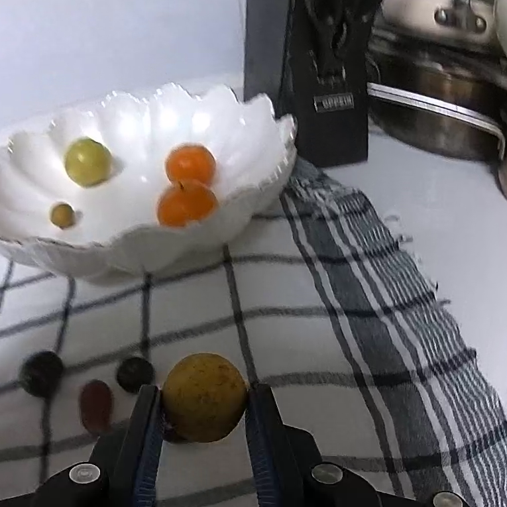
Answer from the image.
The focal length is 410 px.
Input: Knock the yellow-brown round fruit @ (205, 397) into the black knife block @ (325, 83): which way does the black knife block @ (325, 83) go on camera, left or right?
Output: right
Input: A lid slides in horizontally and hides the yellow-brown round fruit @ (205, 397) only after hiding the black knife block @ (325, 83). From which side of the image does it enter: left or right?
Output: right
